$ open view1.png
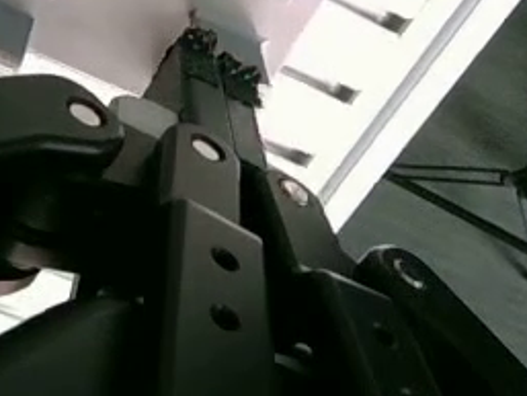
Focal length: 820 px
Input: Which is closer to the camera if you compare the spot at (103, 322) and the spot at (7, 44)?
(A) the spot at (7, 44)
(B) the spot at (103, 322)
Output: B
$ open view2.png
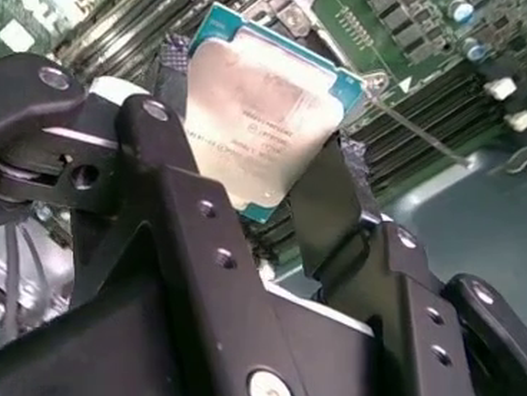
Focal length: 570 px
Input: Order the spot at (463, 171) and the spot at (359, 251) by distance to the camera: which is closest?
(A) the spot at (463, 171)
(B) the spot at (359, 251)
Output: B
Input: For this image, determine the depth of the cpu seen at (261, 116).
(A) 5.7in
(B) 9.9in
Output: A
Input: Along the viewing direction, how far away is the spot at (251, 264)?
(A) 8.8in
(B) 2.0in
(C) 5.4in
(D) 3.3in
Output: D
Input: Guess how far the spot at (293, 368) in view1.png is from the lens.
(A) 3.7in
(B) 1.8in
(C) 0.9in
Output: A
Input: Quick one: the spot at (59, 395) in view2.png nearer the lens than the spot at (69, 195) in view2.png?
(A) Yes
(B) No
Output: A
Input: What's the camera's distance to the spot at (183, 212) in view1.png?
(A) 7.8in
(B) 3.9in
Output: B
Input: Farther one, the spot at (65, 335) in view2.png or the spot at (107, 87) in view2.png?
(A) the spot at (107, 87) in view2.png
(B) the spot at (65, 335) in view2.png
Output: A
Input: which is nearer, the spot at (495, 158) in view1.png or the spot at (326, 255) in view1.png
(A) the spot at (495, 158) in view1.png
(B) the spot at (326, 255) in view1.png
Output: B
